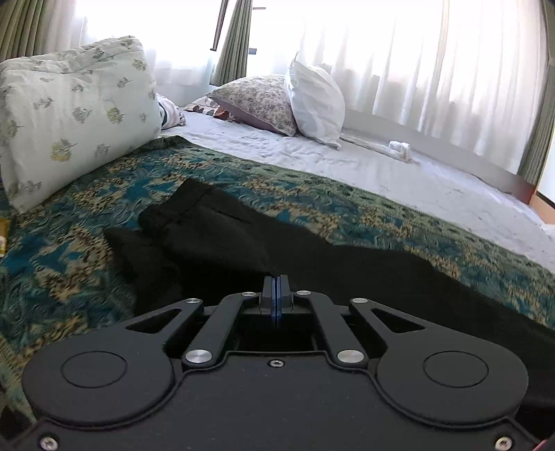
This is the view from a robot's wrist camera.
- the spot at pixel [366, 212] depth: 48.8 cm
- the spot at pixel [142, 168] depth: 48.6 cm
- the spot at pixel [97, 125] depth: 40.3 cm
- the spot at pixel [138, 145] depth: 56.6 cm
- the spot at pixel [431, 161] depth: 128.7 cm
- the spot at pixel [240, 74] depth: 154.7 cm
